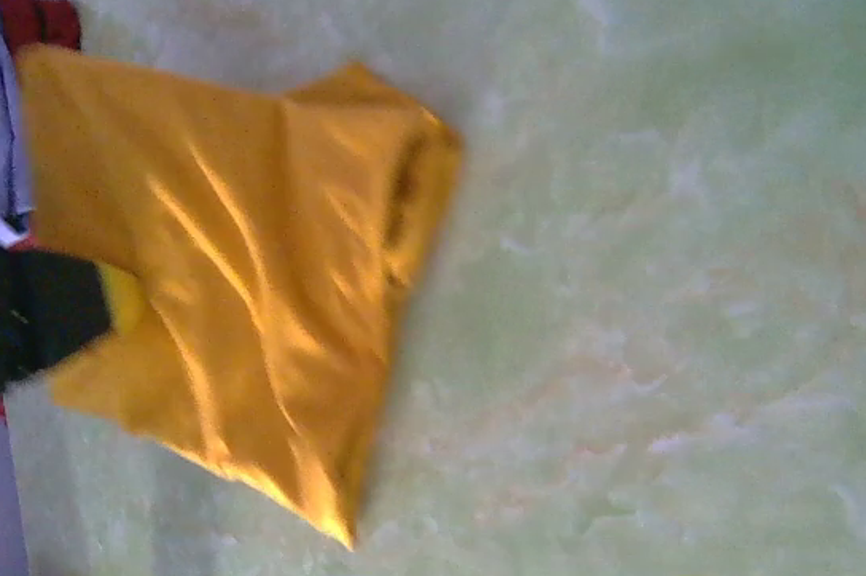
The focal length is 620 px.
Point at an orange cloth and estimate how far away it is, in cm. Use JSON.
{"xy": [271, 220], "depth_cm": 31.4}
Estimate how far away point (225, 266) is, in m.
0.324
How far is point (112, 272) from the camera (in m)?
0.313
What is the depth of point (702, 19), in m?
0.221
